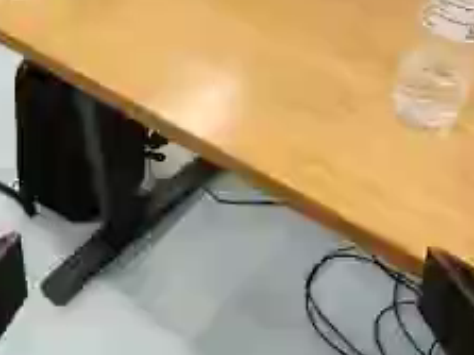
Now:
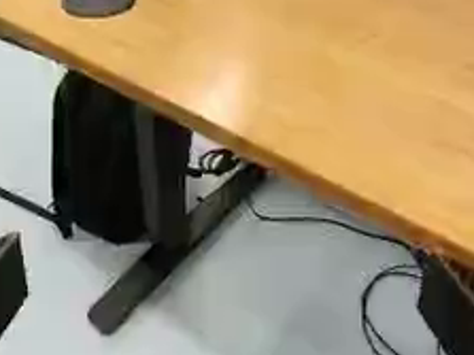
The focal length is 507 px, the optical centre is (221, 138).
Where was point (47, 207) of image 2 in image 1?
[12, 186]
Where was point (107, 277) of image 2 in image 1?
[63, 252]
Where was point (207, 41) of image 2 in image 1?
[114, 15]
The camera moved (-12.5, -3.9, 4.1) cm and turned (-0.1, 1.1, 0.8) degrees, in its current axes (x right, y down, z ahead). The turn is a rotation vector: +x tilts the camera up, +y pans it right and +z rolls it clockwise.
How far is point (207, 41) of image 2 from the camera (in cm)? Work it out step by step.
Match in image 1: (114, 15)
Lens distortion: small
With the camera's turn undone = (114, 15) rotated by (0.1, -1.1, -0.8) degrees = (102, 15)
Parallax in x = 102 − 207 = -105 px
Pixels from centre = 102 − 221 = -119 px
Depth = (focal length × move right − pixels from centre × move ahead) ÷ parallax = (507 × (-12.5) − (-119) × 4.1) ÷ (-105) = (-6337.5 − (-487.9)) ÷ (-105) = -5849.6 ÷ (-105) = 55.7 cm
